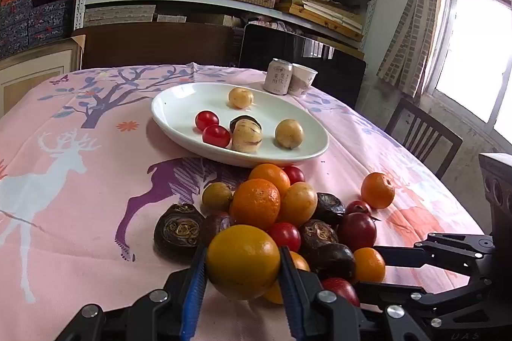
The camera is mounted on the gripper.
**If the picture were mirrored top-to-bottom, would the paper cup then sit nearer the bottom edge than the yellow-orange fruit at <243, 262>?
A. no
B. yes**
B. yes

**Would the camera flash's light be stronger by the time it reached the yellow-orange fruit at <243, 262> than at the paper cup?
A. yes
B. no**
A. yes

